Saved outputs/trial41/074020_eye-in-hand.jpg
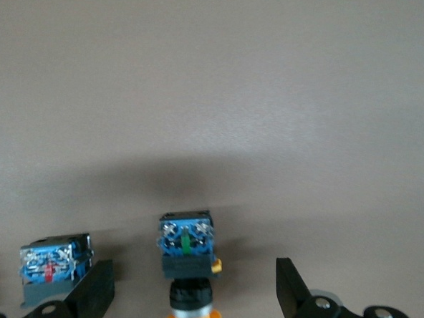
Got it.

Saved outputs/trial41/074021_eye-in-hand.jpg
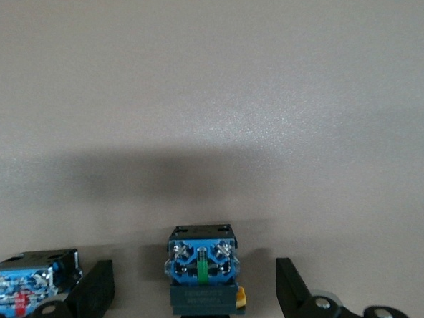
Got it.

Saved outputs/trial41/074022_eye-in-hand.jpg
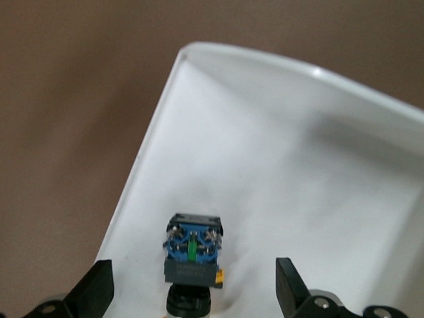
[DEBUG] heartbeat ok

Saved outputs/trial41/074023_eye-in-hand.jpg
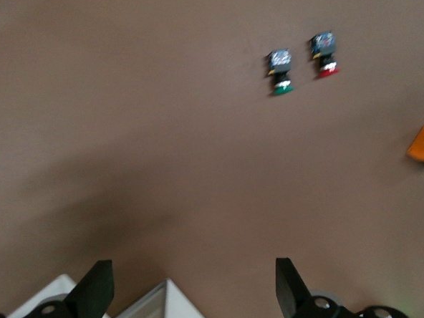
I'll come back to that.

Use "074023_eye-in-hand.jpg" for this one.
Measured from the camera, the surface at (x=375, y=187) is 60.7 cm away.
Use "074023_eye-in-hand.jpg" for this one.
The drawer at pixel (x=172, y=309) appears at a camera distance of 49.7 cm.
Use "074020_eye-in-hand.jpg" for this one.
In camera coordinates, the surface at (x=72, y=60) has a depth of 20.6 cm.
